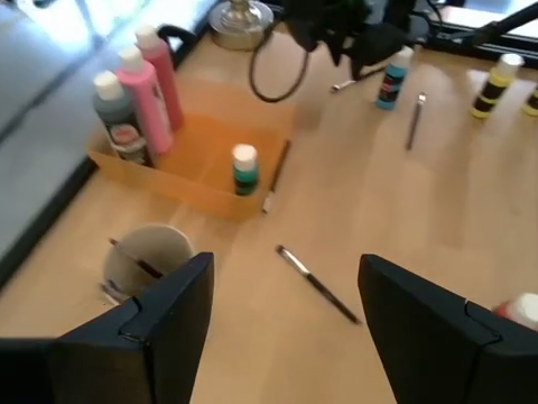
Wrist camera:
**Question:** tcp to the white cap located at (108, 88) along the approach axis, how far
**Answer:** 13 in.

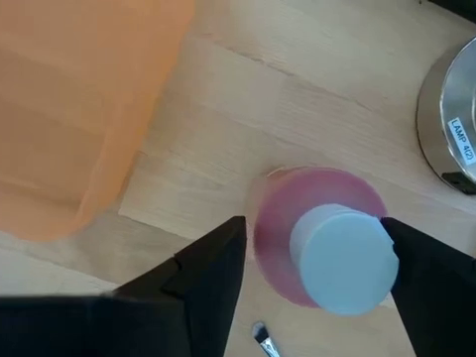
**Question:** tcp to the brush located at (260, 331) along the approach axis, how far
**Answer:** 4 in.

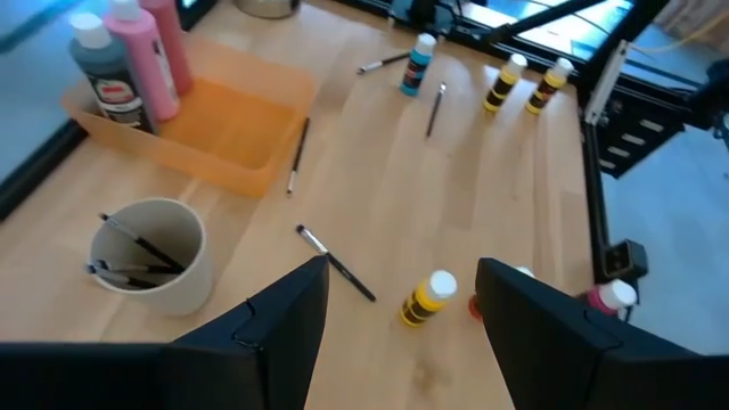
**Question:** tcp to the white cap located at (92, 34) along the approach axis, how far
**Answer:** 12 in.

